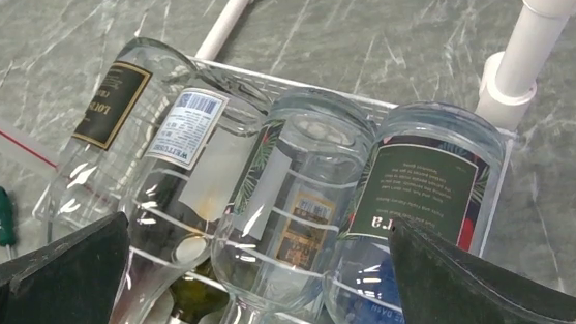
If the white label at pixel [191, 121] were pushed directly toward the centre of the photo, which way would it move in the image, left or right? right
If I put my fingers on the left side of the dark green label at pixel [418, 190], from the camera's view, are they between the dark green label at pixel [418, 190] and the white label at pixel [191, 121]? yes
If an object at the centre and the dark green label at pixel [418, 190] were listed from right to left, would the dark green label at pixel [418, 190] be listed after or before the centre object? before
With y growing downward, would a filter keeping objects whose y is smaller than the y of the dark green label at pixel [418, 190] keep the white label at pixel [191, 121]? yes
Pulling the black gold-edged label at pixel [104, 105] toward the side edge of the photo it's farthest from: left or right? right
